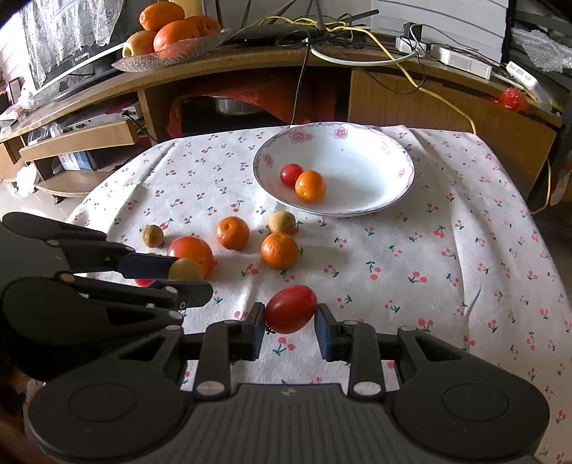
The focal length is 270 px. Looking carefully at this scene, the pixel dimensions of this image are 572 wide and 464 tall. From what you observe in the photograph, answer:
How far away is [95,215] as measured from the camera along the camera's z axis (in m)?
0.338

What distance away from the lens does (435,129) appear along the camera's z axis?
364mm

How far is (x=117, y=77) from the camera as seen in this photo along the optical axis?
459 mm

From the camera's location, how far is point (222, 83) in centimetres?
46.4

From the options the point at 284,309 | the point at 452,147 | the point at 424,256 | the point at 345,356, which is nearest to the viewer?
the point at 345,356

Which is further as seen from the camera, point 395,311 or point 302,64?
point 302,64

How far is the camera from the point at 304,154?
12.77 inches

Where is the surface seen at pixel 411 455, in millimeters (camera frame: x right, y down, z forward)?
(23, 38, 34)

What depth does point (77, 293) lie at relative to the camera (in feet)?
0.267

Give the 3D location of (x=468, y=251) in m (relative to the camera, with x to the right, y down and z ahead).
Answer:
(0.176, 0.003, 0.218)

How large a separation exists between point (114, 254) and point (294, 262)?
144 mm

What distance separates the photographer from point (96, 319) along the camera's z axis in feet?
0.251

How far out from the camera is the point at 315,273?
0.748ft

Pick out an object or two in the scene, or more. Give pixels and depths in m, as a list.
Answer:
- red plum tomato (290, 308): 0.130 m

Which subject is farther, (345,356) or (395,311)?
(395,311)

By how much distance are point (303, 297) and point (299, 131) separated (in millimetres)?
264

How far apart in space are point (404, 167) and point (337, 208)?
9.5 cm

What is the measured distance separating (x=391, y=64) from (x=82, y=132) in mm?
648
